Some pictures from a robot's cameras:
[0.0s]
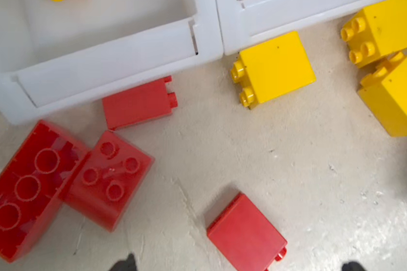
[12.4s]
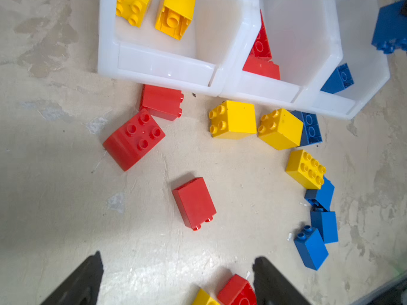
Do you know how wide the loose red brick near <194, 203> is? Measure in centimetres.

About 3.4 centimeters

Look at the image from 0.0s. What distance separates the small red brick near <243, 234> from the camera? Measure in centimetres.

About 18.9 centimeters

